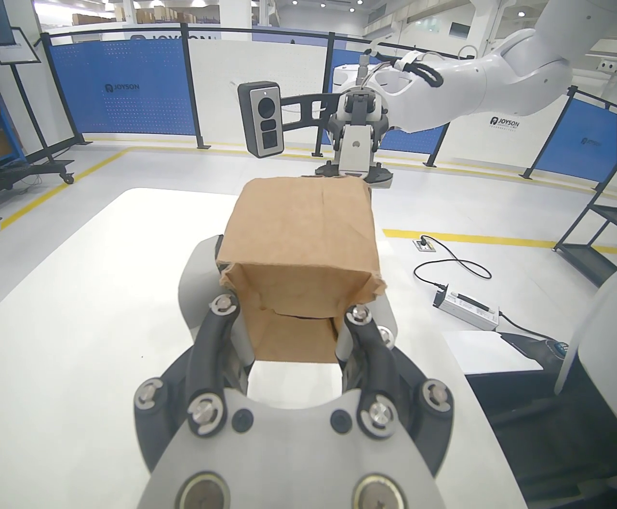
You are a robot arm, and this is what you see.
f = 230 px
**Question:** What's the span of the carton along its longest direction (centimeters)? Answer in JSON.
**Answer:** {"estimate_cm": 10.3}

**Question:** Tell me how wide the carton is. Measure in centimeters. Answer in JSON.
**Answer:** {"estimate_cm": 6.7}

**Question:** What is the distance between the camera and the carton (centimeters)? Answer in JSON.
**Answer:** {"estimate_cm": 10.7}

